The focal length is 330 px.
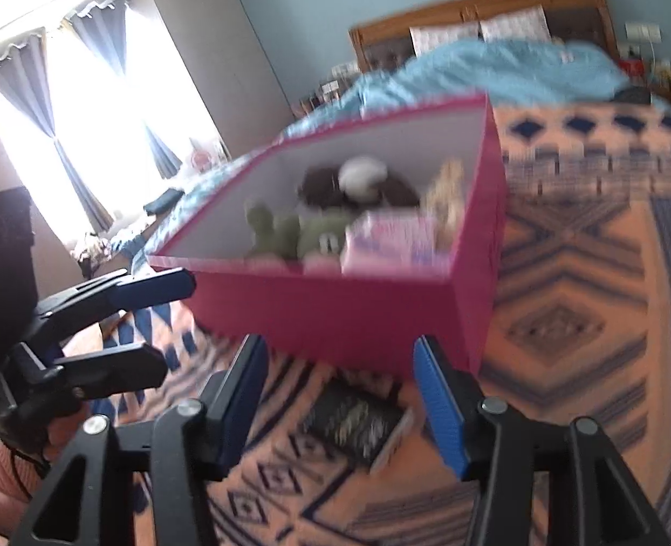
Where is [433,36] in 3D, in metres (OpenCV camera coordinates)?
(0.574, -1.379, 1.527)

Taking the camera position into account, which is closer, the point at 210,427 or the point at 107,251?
the point at 210,427

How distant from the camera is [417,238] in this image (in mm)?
238

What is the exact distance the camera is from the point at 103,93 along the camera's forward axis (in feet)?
5.78

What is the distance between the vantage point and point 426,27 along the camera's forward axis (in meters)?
1.57

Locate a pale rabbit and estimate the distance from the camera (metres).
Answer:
(447, 190), 0.269 metres

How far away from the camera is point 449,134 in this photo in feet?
0.99

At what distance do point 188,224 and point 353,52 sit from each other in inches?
93.77

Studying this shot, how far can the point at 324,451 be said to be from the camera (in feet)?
0.65

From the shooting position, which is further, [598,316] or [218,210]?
[218,210]

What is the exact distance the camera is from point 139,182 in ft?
7.19

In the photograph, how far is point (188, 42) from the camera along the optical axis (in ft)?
6.27

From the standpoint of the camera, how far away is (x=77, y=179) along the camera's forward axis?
1749 mm

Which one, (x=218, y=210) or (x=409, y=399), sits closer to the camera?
(x=409, y=399)

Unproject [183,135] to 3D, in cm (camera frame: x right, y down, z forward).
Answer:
(-123.9, -109.6, 232.0)

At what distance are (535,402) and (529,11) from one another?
6.558 feet

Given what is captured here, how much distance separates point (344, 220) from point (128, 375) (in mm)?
224

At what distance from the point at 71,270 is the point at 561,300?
91.99 inches
